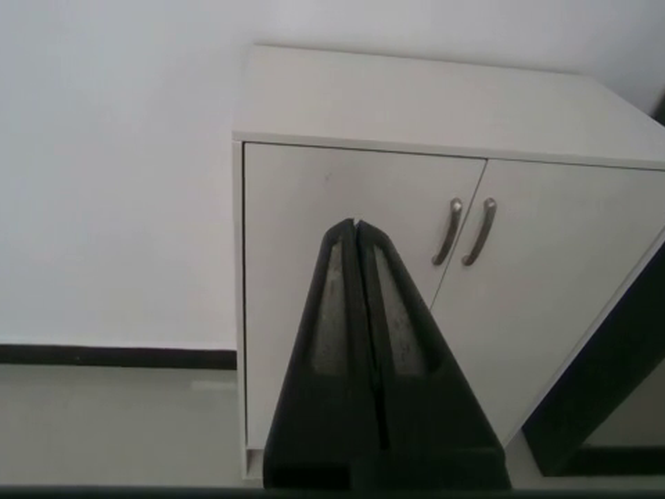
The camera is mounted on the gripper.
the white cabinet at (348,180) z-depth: 43.6 cm
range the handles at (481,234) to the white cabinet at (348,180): 16.4 cm
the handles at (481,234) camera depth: 49.4 cm
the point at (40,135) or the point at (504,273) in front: The point at (504,273)
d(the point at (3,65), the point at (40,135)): 10.1 cm
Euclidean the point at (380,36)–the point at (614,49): 34.1 cm
